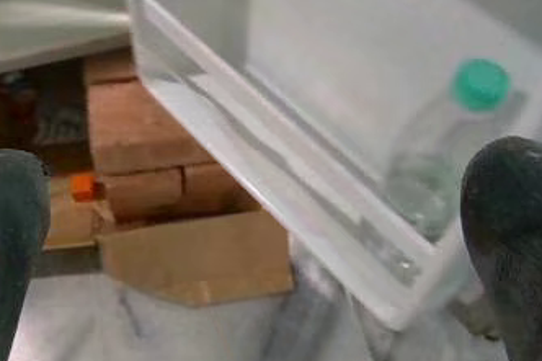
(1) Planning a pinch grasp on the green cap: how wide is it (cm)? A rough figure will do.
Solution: 3 centimeters.
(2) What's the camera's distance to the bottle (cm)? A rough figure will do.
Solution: 41 centimeters.
